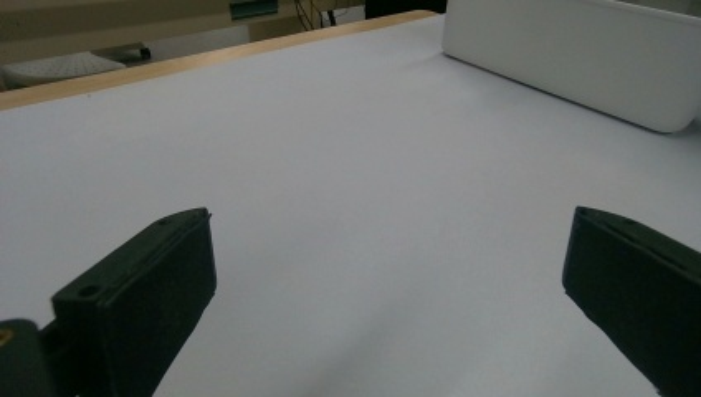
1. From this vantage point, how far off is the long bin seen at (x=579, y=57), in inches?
About 13.4 inches
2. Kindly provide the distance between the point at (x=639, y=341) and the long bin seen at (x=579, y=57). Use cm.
About 35.3 centimetres
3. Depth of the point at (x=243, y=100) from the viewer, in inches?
About 13.3 inches
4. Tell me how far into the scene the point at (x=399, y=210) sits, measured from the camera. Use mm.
About 232 millimetres
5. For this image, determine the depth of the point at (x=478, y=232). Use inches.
About 8.7 inches
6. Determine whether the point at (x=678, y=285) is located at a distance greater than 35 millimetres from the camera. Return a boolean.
True
